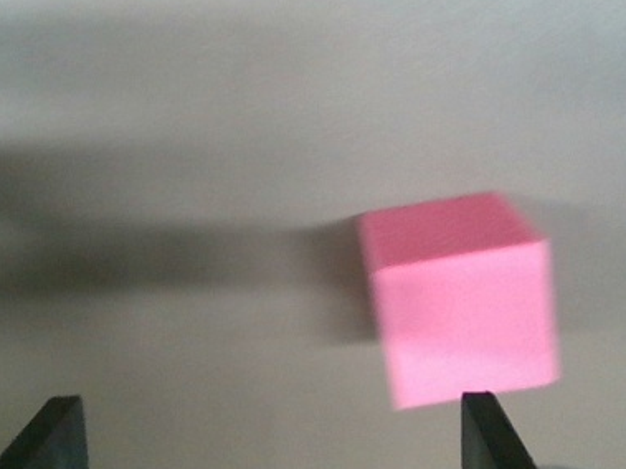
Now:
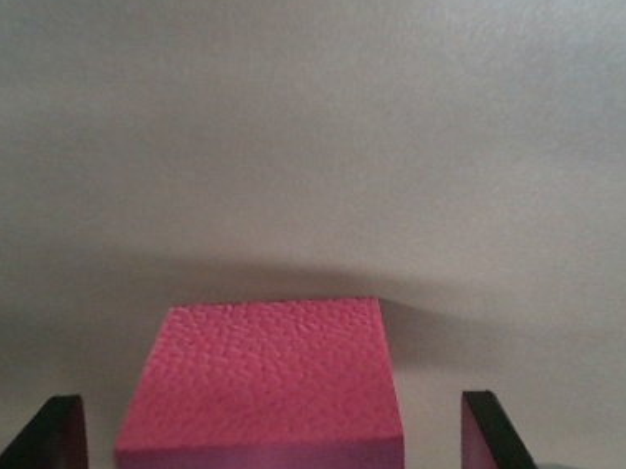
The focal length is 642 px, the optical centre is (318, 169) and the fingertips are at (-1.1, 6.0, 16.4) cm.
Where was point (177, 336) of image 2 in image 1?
[375, 224]
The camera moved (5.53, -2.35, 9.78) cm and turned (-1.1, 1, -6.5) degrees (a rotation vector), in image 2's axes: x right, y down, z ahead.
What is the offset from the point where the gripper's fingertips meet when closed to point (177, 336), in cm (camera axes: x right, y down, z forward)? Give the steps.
Same point in image 1: (375, 224)
Lens distortion: small
With the camera's turn undone = (375, 224) rotated by (1.1, -1, 6.5) degrees = (358, 217)
Disparity in x = 358 - 177 = 181 px
Pixels from centre = 358 - 318 = 40 px
Depth = (focal length · move right - pixels from centre · move ahead) / disparity = (642 · 5.53 - 40 · 9.78) / 181 = (3550.26 - 391.2) / 181 = 3159.06 / 181 = 17.5 cm
Right of the camera = (x - centre x) · depth / focal length = (177 - 318) · 17.5 / 642 = -3.8 cm
Down from the camera = (y - centre y) · depth / focal length = (336 - 169) · 17.5 / 642 = 4.6 cm
Offset = (right, down, depth) - fingertips = (-3.8, 4.6, 17.5) - (-1.1, 6.0, 16.4) = (-2.7, -1.4, 1.1) cm
If I closed now, would that point be between the fingertips? maybe
